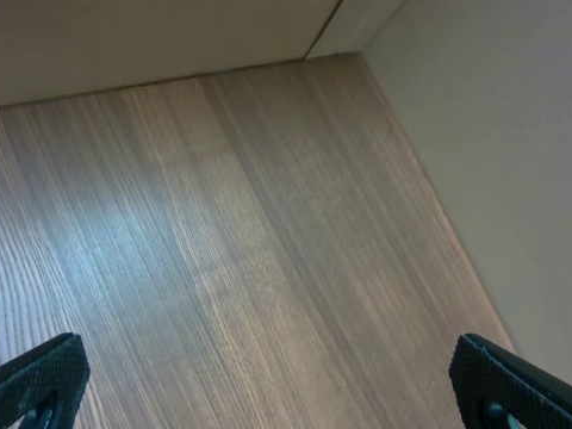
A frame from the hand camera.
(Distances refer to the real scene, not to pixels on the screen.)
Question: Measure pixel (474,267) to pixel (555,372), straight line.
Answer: 6.5 inches

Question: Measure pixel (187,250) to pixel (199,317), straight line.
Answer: 2.8 inches

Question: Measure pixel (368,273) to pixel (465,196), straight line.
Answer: 7.5 inches

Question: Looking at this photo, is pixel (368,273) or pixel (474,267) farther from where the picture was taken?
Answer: pixel (474,267)

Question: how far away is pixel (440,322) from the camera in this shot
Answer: 20.4 inches

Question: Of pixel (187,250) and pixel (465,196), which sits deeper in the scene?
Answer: pixel (465,196)

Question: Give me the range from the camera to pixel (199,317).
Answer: 15.7 inches

